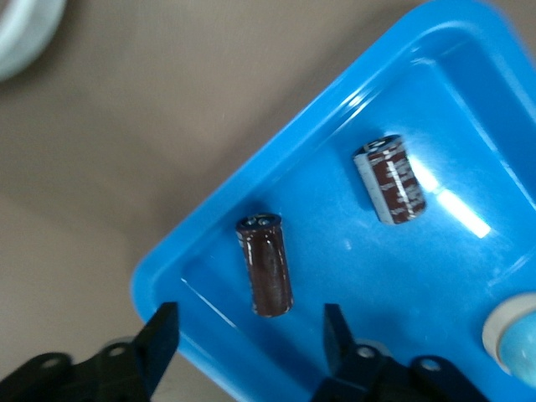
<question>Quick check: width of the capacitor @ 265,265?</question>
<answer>about 0.9 inches</answer>
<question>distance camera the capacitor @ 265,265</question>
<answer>about 7.8 inches</answer>
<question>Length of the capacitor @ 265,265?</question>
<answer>about 2.6 inches</answer>
